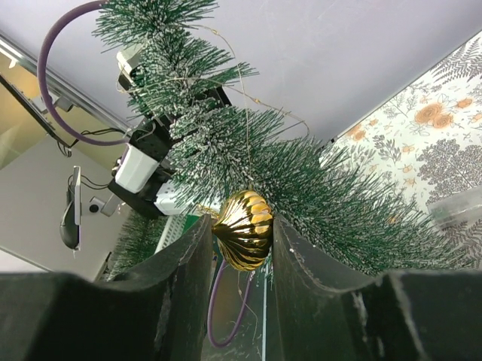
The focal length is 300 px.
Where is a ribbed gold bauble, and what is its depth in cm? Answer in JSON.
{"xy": [245, 226], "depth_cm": 13.6}
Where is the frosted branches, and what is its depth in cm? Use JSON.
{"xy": [302, 180], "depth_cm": 19.5}
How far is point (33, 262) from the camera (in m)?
1.889
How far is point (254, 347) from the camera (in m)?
0.492
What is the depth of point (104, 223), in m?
2.318
